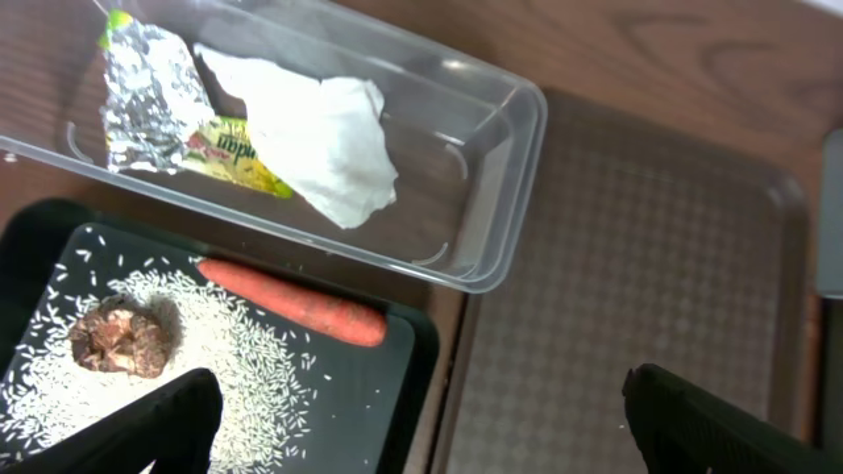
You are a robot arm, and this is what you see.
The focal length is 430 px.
Operator: Looking at the picture, what's the actual width of the carrot?
Robot: 2 cm
Operator: Guess the length of the carrot.
(A) 6 cm
(B) 9 cm
(C) 19 cm
(D) 13 cm
Robot: (D) 13 cm
Operator: If I'm looking through this camera, how far away is the foil wrapper at 156,109?
(A) 51 cm
(B) 89 cm
(C) 29 cm
(D) 158 cm
Robot: (C) 29 cm
Operator: Distance of the carrot from the lens?
(A) 49 cm
(B) 17 cm
(C) 82 cm
(D) 29 cm
Robot: (D) 29 cm
Operator: Measure longest side of the foil wrapper at 156,109.
(A) 3 cm
(B) 2 cm
(C) 5 cm
(D) 10 cm
Robot: (D) 10 cm
